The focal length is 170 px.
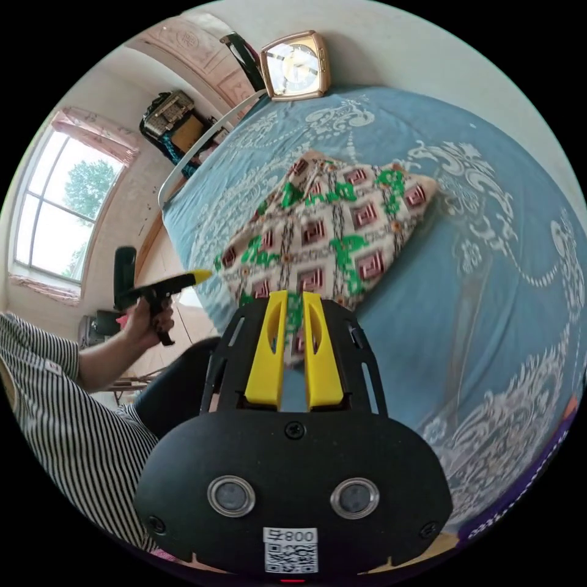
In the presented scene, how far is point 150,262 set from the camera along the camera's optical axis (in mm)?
2521

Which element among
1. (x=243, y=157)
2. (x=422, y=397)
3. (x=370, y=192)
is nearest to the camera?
(x=422, y=397)

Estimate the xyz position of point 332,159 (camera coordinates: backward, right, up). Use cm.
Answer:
(-33.7, 9.1, 34.5)

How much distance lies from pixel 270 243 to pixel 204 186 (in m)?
0.631

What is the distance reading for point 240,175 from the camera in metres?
0.524

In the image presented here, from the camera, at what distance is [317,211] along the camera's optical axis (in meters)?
0.327

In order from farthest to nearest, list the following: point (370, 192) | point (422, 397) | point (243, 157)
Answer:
point (243, 157) > point (370, 192) > point (422, 397)

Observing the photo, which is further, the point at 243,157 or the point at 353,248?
the point at 243,157

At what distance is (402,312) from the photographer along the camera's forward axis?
0.803 feet

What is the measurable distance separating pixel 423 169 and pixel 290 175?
1.077 feet

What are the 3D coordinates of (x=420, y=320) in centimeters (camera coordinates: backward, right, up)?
(-22.9, 20.1, -3.6)

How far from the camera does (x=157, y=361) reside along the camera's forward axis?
1.777m

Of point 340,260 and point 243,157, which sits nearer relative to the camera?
point 340,260

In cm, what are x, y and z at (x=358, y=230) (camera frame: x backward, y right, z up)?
(-29.1, 11.6, 12.6)

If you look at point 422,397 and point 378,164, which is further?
point 378,164

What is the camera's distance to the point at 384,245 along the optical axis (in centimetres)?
26.4

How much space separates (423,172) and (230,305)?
563mm

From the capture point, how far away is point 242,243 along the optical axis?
1.238ft

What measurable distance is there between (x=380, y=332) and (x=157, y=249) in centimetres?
361.3

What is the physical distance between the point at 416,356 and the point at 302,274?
9.69 inches

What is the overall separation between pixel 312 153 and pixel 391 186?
0.764 feet

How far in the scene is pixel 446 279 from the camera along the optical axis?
0.219m

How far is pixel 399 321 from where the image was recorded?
244 mm
